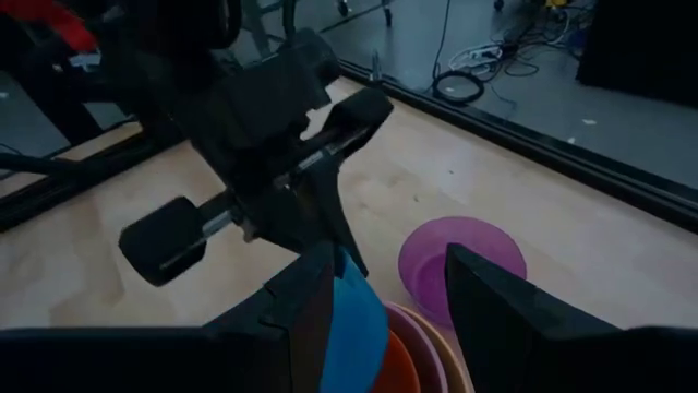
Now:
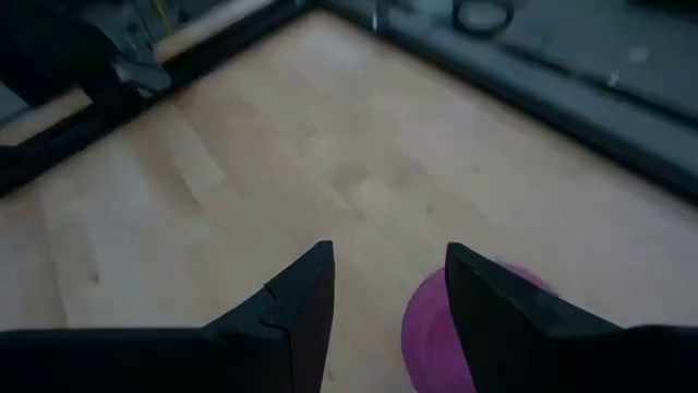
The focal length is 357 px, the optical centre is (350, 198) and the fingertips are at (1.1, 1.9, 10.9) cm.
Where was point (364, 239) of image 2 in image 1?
[367, 219]
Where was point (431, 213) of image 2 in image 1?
[418, 201]
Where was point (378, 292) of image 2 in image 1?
[380, 252]
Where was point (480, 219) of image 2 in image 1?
[456, 205]
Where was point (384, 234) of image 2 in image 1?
[382, 216]
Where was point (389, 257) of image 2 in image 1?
[387, 230]
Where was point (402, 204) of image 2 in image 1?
[396, 197]
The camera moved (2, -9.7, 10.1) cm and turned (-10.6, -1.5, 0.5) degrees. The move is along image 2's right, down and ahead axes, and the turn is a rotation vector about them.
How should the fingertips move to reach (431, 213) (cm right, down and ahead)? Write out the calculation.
Same point in image 1: (418, 201)
Lens distortion: small
Corrected for the turn = (418, 201) rotated by (10.6, 1.5, -0.5) degrees = (429, 133)
Disparity in y = 133 - 213 = -80 px
Pixels from centre = 133 - 198 = -65 px
Depth = (focal length * move down - pixels from centre * move ahead) / disparity = (357 * (-9.7) - (-65) * 10.1) / (-80) = (-3462.9 - (-656.5)) / (-80) = -2806.4 / (-80) = 35.1 cm
Right of the camera = (x - centre x) * depth / focal length = (431 - 350) * 35.1 / 357 = 8.0 cm
Down from the camera = (y - centre y) * depth / focal length = (213 - 198) * 35.1 / 357 = 1.5 cm
Offset = (right, down, depth) - fingertips = (8.0, 1.5, 35.1) - (1.1, 1.9, 10.9) = (6.9, -0.4, 24.2) cm
Would closing now pinch that exact spot? no
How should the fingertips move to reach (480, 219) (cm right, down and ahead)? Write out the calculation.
Same point in image 1: (456, 205)
Lens distortion: small
Corrected for the turn = (456, 205) rotated by (10.6, 1.5, -0.5) degrees = (468, 137)
Disparity in y = 137 - 219 = -82 px
Pixels from centre = 137 - 198 = -61 px
Depth = (focal length * move down - pixels from centre * move ahead) / disparity = (357 * (-9.7) - (-61) * 10.1) / (-82) = (-3462.9 - (-616.1)) / (-82) = -2846.8 / (-82) = 34.7 cm
Right of the camera = (x - centre x) * depth / focal length = (480 - 350) * 34.7 / 357 = 12.6 cm
Down from the camera = (y - centre y) * depth / focal length = (219 - 198) * 34.7 / 357 = 2.0 cm
Offset = (right, down, depth) - fingertips = (12.6, 2.0, 34.7) - (1.1, 1.9, 10.9) = (11.5, 0.1, 23.8) cm
Would closing now pinch that exact spot? no
